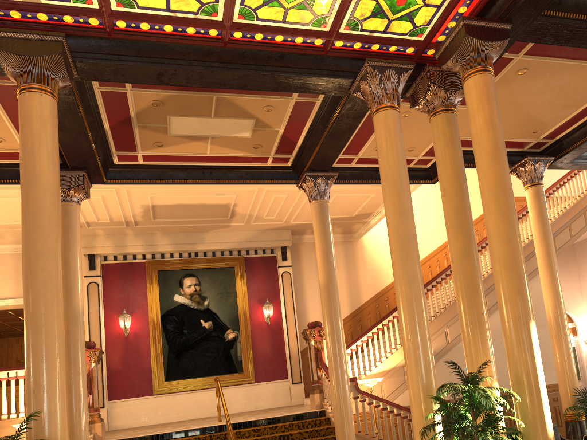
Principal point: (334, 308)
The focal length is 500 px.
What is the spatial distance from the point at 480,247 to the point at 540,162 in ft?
8.07

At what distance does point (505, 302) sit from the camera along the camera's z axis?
5.39 metres

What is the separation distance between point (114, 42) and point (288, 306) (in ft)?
28.6

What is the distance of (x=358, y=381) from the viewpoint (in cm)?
955

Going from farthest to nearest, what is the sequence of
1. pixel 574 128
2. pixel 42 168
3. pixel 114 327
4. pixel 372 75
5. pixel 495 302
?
pixel 114 327 > pixel 495 302 > pixel 574 128 > pixel 372 75 > pixel 42 168

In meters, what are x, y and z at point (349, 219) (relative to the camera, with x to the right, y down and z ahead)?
(0.42, -2.43, 13.58)

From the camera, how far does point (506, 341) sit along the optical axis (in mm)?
5407

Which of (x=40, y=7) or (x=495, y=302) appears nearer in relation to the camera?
(x=40, y=7)

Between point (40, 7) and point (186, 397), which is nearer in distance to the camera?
point (40, 7)

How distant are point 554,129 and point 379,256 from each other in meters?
6.68

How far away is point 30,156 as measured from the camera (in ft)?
16.2

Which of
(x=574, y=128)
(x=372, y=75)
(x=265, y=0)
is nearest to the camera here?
(x=265, y=0)

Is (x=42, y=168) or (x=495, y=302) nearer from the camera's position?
(x=42, y=168)

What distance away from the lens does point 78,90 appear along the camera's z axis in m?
6.18

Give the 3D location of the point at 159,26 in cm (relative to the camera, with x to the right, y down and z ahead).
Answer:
(-197, -313, 552)

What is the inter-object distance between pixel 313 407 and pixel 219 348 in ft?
13.6

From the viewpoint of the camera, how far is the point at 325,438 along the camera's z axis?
345 inches

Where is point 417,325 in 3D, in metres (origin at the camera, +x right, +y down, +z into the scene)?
(1.00, 0.19, 5.85)

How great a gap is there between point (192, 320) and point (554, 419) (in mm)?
9220

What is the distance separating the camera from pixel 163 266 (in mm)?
12975

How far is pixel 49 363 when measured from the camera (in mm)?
4682

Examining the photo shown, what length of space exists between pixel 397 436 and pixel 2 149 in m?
8.70

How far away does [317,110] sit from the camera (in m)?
7.67
